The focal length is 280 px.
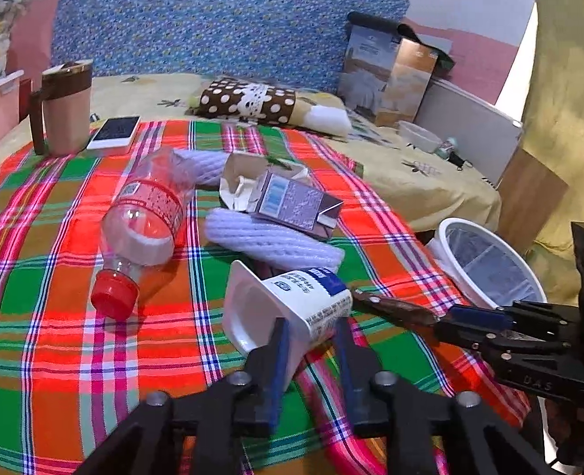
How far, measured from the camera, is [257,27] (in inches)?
43.60

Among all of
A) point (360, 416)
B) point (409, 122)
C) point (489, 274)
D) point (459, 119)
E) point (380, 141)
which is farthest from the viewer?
point (409, 122)

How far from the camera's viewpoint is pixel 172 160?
0.766 feet

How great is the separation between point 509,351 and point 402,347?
8.8 centimetres

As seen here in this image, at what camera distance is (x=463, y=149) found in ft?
3.724

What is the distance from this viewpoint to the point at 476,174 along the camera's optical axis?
1.037 m

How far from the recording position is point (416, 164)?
2.953 feet

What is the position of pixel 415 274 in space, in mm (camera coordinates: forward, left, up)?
(275, -133, -39)

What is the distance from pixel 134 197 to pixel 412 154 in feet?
3.458

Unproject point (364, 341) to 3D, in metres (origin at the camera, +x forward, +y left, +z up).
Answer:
(0.191, -0.054, -0.078)

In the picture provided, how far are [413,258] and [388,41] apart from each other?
1231 mm

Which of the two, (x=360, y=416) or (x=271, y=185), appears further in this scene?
(x=271, y=185)

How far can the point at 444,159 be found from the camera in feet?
3.692

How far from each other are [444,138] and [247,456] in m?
1.533

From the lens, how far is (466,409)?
5.4 cm

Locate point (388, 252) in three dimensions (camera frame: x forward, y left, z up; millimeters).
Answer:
(292, -107, -15)

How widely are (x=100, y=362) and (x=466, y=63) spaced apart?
5.663 ft

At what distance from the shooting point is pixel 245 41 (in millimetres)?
1143

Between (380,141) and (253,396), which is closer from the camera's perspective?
(253,396)

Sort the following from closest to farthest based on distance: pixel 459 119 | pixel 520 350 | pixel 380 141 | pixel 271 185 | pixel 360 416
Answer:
pixel 360 416 → pixel 520 350 → pixel 271 185 → pixel 380 141 → pixel 459 119

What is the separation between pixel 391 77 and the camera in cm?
108.3

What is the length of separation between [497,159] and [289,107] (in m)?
0.954

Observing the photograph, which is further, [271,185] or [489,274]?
[489,274]
